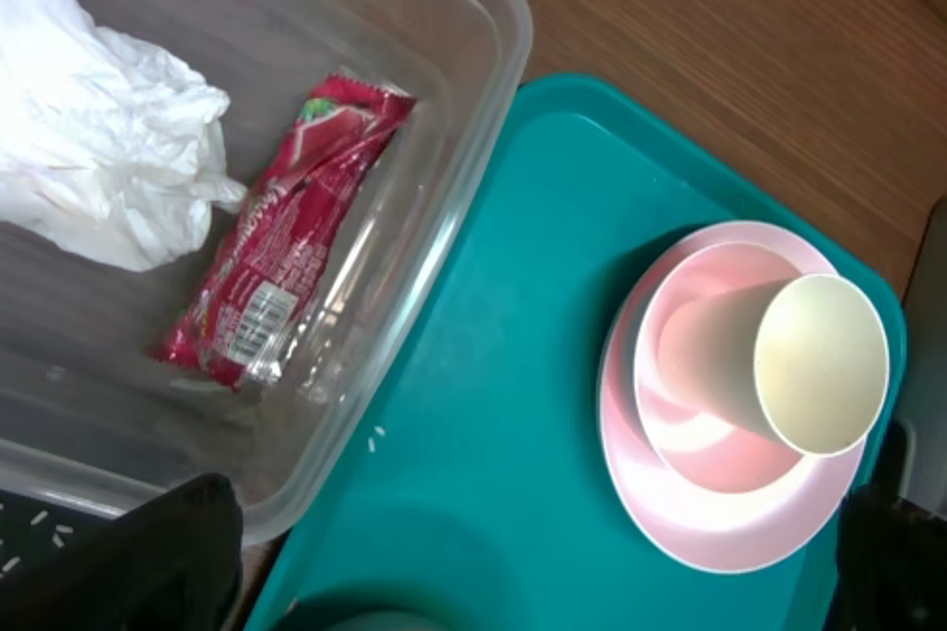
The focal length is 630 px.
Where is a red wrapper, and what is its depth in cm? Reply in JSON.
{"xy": [259, 284], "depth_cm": 24.2}
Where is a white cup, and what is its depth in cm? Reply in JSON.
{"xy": [774, 346], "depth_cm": 25.3}
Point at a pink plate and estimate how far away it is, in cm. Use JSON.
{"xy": [726, 533], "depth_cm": 34.3}
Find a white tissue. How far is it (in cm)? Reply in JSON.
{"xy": [74, 134], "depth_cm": 20.2}
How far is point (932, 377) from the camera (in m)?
0.384
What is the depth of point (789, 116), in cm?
38.1
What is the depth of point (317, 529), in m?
0.261
